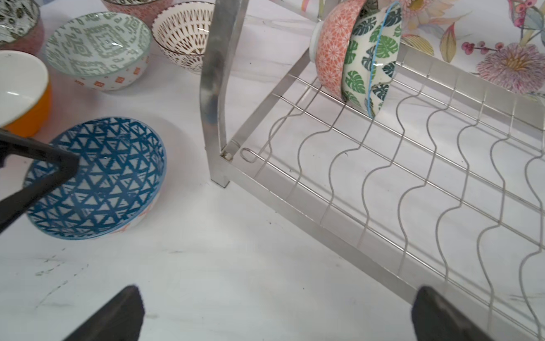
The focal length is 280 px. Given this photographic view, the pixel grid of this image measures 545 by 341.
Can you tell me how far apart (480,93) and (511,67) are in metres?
0.143

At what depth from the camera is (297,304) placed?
270 millimetres

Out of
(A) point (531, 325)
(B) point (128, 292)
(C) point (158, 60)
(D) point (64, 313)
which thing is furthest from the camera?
(C) point (158, 60)

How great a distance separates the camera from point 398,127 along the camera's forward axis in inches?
14.91

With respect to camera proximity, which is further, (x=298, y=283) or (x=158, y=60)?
(x=158, y=60)

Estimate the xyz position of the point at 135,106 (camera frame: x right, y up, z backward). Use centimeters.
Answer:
(-18.1, 8.0, -36.2)

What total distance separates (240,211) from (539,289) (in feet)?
1.038

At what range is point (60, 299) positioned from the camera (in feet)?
0.840

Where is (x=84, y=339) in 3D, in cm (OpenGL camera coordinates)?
(-4.7, -3.9, -7.4)

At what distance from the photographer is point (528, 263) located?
0.303 meters

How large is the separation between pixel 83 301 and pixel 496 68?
24.26 inches

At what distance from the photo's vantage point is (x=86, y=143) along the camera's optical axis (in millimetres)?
286

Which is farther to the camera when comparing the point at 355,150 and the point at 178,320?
the point at 355,150

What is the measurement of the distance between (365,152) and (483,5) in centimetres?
28.5

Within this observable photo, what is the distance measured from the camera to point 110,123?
28.4cm

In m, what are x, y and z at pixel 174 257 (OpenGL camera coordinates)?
(-0.096, -0.078, -0.280)

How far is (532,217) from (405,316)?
0.204 meters

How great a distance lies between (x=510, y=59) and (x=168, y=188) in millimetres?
530

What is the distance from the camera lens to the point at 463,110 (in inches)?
14.56

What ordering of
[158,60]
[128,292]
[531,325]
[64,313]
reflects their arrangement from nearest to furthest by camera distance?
[128,292] → [64,313] → [531,325] → [158,60]

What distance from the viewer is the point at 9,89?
324 millimetres

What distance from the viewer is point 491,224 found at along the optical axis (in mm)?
320

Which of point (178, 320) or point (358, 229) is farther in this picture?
point (358, 229)
